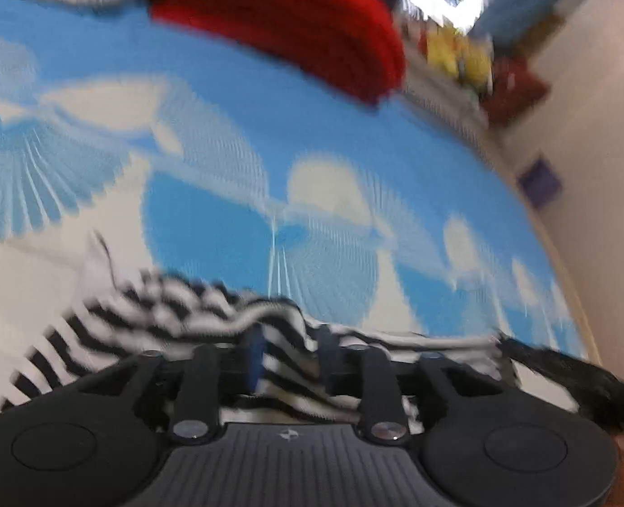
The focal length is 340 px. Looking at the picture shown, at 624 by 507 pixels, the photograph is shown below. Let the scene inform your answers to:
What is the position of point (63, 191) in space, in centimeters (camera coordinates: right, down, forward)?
(-19.6, -4.9, 20.9)

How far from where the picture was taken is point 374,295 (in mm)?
359

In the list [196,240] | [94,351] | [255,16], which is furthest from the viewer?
[255,16]

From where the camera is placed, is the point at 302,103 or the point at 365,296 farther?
the point at 302,103

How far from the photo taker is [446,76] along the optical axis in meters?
1.183

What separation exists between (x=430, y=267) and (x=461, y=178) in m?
0.531

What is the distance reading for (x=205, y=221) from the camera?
282mm

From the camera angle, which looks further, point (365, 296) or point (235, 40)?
point (235, 40)

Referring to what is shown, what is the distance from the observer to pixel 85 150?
0.240m

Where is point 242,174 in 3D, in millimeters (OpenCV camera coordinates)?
(-75, -86, 351)

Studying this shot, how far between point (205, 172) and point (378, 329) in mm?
235

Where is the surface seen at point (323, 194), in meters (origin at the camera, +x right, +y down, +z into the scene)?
(0.015, -0.074, 0.418)

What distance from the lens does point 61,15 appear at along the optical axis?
331 mm

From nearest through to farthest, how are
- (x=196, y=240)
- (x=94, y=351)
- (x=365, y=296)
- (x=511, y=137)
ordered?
1. (x=94, y=351)
2. (x=196, y=240)
3. (x=365, y=296)
4. (x=511, y=137)

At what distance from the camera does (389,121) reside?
2.545 ft

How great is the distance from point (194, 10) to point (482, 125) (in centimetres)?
137.9

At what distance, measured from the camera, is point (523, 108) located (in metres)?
1.265

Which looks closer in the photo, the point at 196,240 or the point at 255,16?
the point at 196,240

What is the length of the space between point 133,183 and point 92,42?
0.307 meters

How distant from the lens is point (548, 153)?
1294 mm

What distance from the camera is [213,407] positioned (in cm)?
6.6

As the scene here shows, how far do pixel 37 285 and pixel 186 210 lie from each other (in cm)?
14.4

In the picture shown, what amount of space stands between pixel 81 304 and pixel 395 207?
0.451 meters
